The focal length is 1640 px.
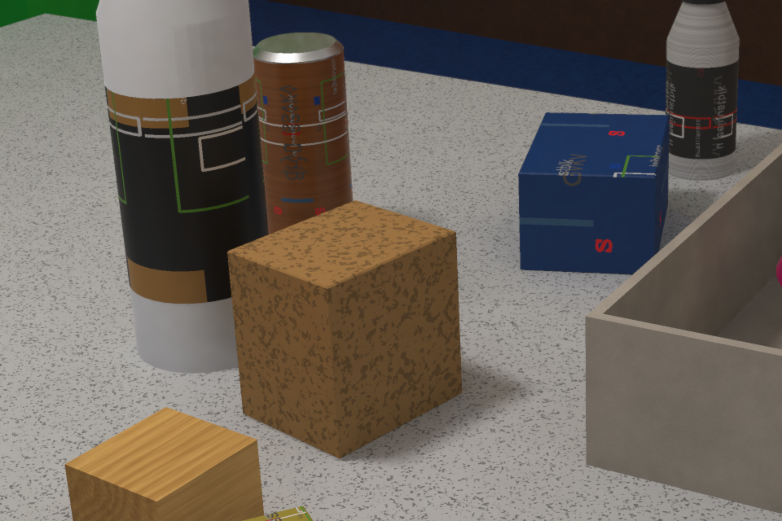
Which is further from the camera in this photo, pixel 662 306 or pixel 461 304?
pixel 461 304

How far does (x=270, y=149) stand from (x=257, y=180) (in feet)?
0.35

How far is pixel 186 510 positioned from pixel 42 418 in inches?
7.15

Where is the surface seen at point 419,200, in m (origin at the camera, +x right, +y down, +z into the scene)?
(0.019, -0.039, 1.073)

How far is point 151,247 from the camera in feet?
2.74

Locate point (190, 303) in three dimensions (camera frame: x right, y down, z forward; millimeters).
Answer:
(-103, 22, 841)

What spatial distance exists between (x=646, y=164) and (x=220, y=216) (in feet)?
0.85

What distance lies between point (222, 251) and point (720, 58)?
387mm

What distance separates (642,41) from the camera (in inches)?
146.62

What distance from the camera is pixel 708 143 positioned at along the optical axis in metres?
1.07

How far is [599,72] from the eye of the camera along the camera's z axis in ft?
12.11

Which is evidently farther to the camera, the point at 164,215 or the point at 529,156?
the point at 529,156

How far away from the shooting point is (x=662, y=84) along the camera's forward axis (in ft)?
11.77

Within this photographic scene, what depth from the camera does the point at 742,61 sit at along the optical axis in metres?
3.57

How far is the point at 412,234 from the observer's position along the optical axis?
784mm

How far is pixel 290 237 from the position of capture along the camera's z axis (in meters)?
0.79

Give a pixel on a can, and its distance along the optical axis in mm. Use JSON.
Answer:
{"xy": [302, 126], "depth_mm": 934}

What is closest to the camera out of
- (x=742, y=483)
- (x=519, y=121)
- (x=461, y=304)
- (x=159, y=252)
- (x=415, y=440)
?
(x=742, y=483)
